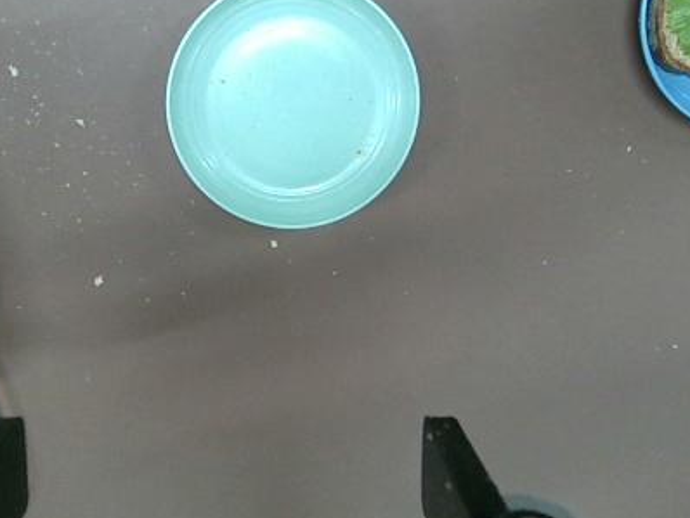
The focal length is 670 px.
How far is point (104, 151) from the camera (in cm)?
54.7
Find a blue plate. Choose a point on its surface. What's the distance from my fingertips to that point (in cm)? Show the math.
Where the fingertips would meet: pixel (226, 431), depth ~ 16.4 cm
Blue plate: pixel (292, 84), depth ~ 53.9 cm
Forward = object depth - fingertip depth = 53.9 - 16.4 = 37.5 cm
Right of the fingertips ~ 2.9 cm
Down from the fingertips ~ -13.7 cm
Total distance = sqrt(forward**2 + right**2 + down**2) = sqrt(37.5**2 + 2.9**2 + (-13.7)**2) = 40.0 cm
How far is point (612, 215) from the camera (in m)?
0.579
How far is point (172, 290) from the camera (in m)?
0.572
